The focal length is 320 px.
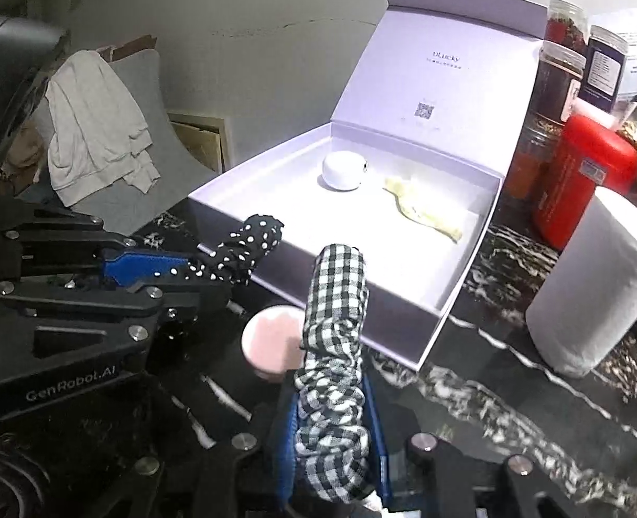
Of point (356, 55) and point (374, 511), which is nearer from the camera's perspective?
point (374, 511)

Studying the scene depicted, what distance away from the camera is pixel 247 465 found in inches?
2.52

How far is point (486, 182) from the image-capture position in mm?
310

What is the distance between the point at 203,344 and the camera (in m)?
0.218

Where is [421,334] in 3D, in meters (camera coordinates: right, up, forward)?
(0.062, -0.044, 0.181)

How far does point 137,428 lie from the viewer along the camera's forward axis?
16.7 cm

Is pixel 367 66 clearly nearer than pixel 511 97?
No

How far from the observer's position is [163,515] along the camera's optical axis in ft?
0.156

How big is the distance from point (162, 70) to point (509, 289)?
1.224 meters

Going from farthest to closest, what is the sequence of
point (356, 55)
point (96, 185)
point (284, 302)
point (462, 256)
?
point (96, 185) → point (356, 55) → point (462, 256) → point (284, 302)

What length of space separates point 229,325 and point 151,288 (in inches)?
4.71

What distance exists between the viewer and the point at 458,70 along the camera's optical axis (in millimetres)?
315

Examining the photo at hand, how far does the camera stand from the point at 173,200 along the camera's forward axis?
0.839 meters

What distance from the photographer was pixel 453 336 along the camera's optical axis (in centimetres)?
22.2

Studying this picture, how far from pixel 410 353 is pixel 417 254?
0.112m

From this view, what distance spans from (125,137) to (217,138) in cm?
28.7

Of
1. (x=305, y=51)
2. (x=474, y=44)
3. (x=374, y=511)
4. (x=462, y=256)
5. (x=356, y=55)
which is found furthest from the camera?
(x=305, y=51)

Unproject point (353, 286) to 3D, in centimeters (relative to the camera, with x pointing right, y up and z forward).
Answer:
(1.3, -1.0, 11.7)

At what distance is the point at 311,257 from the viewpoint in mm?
204

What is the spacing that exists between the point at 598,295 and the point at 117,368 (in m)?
0.254

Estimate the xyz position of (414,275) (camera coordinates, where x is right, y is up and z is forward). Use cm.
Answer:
(8.1, -1.3, 26.6)

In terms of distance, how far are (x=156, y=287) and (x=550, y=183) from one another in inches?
15.11
